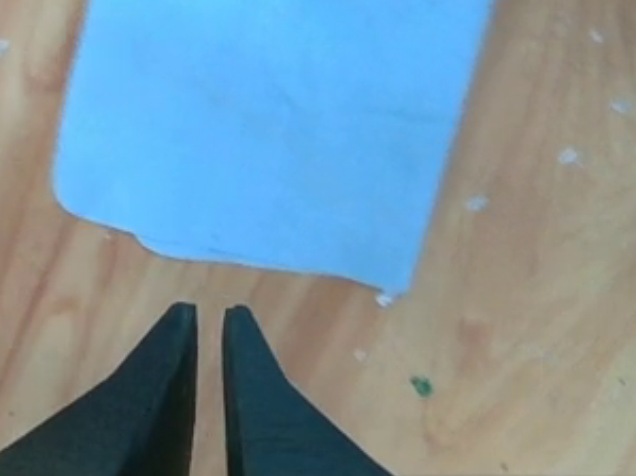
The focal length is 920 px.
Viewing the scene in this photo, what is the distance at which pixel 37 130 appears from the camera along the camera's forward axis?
0.554ft

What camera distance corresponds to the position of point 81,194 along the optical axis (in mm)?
175

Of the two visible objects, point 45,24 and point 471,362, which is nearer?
point 45,24

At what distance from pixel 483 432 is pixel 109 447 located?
14.3 cm

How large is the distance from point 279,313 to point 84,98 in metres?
0.061

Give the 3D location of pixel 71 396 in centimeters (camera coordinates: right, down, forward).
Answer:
(-5.3, 3.4, 19.2)

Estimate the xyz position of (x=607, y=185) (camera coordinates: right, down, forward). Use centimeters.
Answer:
(6.1, -1.1, 19.8)

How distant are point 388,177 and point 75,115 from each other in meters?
0.063

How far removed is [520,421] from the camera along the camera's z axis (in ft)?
0.713

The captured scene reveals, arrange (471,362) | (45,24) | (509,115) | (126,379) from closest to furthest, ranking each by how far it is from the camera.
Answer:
1. (126,379)
2. (45,24)
3. (509,115)
4. (471,362)

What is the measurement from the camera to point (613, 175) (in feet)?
0.647

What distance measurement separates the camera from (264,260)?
0.188 m

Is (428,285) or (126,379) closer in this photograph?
(126,379)

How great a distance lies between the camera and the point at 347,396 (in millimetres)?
205

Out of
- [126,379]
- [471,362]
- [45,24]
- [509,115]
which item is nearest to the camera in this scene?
[126,379]

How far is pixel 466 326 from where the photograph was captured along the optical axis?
8.05 inches

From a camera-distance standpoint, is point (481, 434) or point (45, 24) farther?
point (481, 434)

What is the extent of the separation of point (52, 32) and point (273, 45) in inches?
1.61

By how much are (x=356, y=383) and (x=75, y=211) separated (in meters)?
0.073

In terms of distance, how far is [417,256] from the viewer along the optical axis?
19.5cm

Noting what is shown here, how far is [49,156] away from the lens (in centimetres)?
17.1

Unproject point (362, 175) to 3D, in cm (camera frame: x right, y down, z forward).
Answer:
(0.9, -1.3, 18.5)
